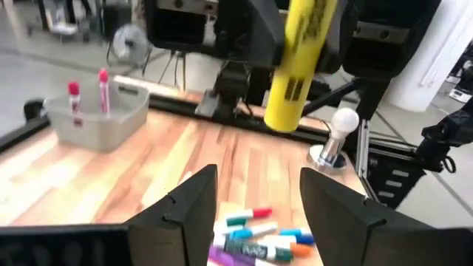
| Vertical TCP aim correction toward the marker at (295, 67) (wrist cam) | up |
| the marker at (295, 67) left or right of hand | right |
| tool tip to the marker at (295, 67) along axis | 0.7 cm |
